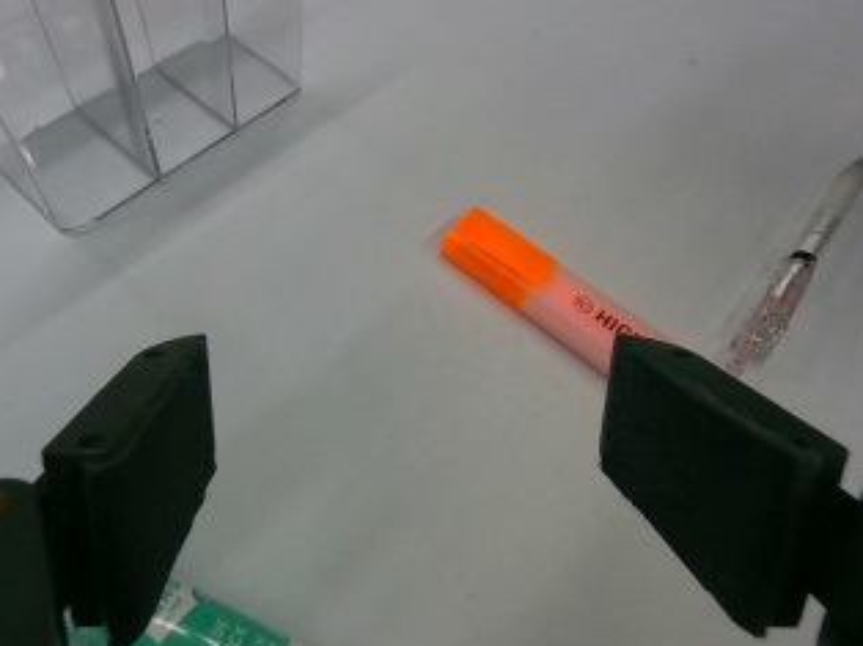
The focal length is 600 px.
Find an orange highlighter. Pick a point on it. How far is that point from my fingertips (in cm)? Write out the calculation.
Where the fingertips would meet: pixel (410, 369), depth ≈ 11.4 cm
Orange highlighter: pixel (567, 309), depth ≈ 21.5 cm
Ahead = object depth - fingertip depth = 21.5 - 11.4 = 10.1 cm
Right of the fingertips ≈ 6.5 cm
Down from the fingertips ≈ -1.5 cm
Straight-line distance = √(ahead² + right² + down²) = √(10.1² + 6.5² + (-1.5)²) = 12.1 cm
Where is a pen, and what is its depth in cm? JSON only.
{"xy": [762, 328], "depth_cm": 23.1}
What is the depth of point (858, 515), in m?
0.063
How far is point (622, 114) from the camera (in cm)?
29.1
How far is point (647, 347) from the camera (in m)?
0.091
